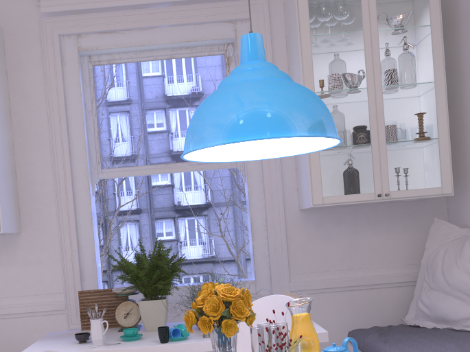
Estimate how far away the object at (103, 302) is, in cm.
363.4
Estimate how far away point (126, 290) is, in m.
3.509
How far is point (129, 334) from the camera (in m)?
3.117
